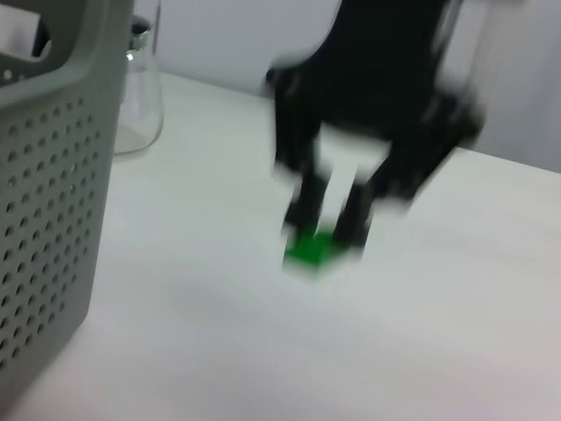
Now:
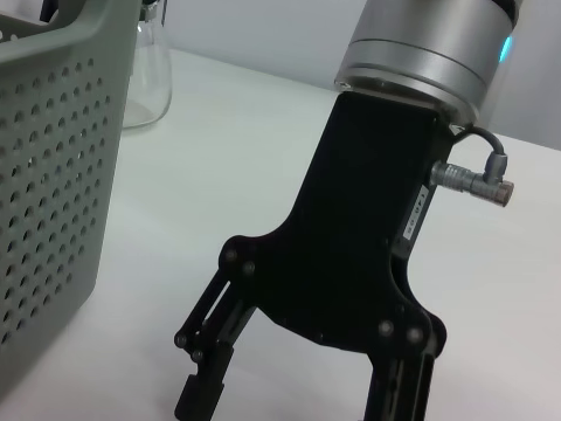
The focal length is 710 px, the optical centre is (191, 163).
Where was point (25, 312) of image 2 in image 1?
[19, 340]
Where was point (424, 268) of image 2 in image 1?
[409, 287]
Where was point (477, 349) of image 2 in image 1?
[458, 366]
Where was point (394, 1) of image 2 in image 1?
moved
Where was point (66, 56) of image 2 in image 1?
[56, 98]
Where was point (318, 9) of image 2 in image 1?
[306, 32]
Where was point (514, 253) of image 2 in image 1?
[497, 271]
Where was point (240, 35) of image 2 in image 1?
[230, 58]
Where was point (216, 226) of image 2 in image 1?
[206, 249]
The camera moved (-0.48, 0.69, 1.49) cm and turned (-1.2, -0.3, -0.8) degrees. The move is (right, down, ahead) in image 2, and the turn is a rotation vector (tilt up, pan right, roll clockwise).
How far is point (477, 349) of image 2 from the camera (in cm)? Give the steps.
In image 1: (458, 366)
Lens distortion: small
Corrected for the turn = (458, 366) rotated by (1.2, 0.3, 0.8) degrees = (458, 354)
Shift in x = 458 - 477 = -19 px
Pixels from centre = 458 - 191 = 267 px
Depth = (focal length * move right - pixels from centre * move ahead) / shift = (710 * (-0.48) - 267 * 1.49) / (-19) = (-340.8 - 397.83) / (-19) = -738.63 / (-19) = 38.9 cm
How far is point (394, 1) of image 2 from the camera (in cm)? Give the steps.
In image 1: it moved, so can't triangulate
Depth ~ 24.6 cm
